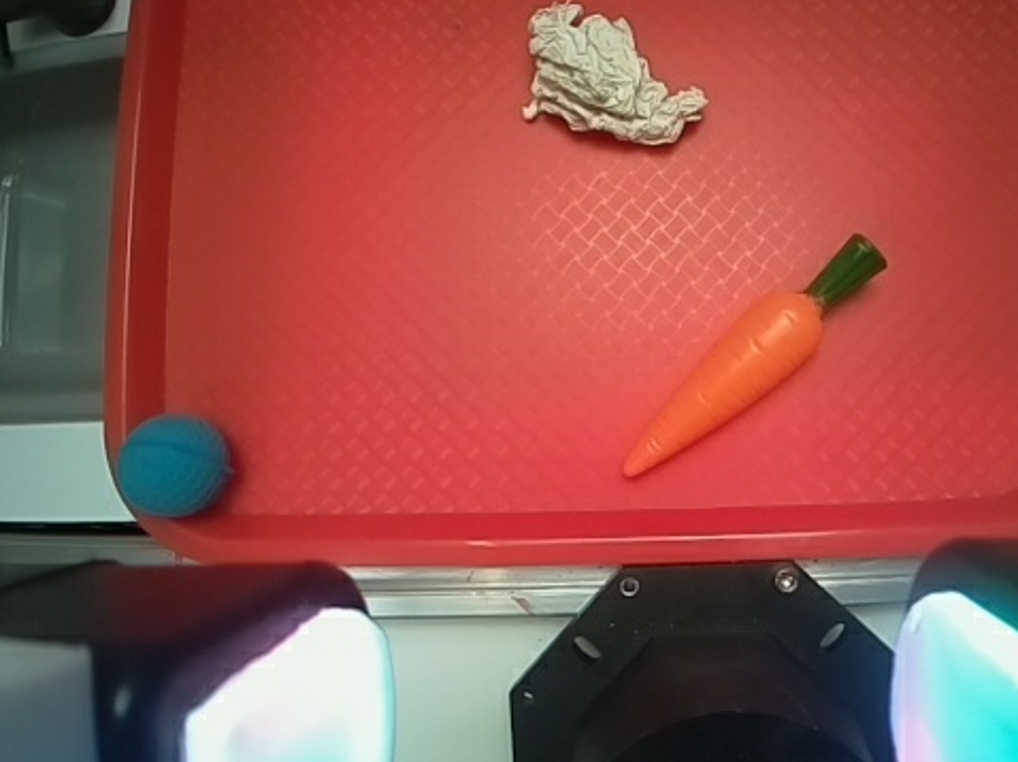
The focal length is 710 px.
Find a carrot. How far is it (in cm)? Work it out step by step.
Position in the image: (748, 367)
Opposite edges: (624, 470), (876, 249)
Size in pixels = √((876 - 624)² + (470 - 249)²) = 335 px
Physical size ≈ 12.9 cm
Depth = focal length · physical size / size in pixels = 710 · 12.9 / 335 = 27.3 cm
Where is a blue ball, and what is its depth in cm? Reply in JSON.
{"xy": [175, 465], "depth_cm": 26.1}
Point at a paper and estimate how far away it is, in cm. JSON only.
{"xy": [610, 81], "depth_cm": 28.0}
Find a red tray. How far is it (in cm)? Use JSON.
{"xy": [395, 367], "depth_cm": 28.5}
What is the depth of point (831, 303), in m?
0.277
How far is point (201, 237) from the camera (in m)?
0.292
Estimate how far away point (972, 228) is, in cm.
28.4
